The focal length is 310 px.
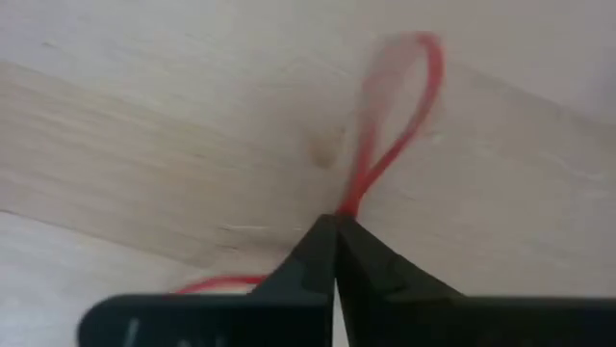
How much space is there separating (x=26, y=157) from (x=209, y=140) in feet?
0.155

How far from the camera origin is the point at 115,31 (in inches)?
3.01

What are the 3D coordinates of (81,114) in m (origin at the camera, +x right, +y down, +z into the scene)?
(-0.058, -0.015, 0.080)

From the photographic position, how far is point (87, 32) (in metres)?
0.076

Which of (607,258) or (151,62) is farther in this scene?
(607,258)

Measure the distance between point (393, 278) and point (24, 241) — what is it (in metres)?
0.098

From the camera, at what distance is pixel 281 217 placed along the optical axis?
0.298ft

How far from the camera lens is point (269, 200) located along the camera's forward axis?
8.9 cm

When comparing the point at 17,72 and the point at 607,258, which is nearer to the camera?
the point at 17,72

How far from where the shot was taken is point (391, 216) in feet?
0.308

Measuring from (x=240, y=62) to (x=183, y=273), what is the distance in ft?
0.204

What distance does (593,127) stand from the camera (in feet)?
0.309

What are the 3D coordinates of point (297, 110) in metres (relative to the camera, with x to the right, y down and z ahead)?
(-0.002, -0.017, 0.085)

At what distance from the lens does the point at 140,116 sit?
81 mm

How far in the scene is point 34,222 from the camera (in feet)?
0.277

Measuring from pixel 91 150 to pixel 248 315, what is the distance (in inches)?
2.86

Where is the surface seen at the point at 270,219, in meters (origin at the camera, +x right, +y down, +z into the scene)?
(-0.010, 0.013, 0.091)

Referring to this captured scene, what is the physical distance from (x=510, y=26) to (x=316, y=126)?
6.0cm

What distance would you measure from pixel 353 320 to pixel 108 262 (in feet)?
0.234

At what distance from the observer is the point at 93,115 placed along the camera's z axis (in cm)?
8.0
